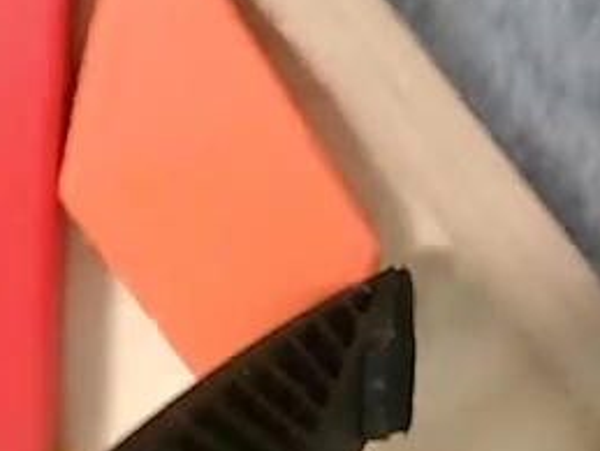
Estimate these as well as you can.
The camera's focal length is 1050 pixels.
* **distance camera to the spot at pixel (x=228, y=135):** 13.0 centimetres
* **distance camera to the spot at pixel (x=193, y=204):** 13.3 centimetres
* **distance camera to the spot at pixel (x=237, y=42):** 12.5 centimetres
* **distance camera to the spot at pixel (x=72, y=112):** 13.3 centimetres
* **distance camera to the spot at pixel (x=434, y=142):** 13.2 centimetres
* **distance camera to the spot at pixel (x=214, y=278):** 13.6 centimetres
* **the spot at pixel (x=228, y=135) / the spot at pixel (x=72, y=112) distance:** 1.9 centimetres
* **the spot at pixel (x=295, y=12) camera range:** 12.6 centimetres
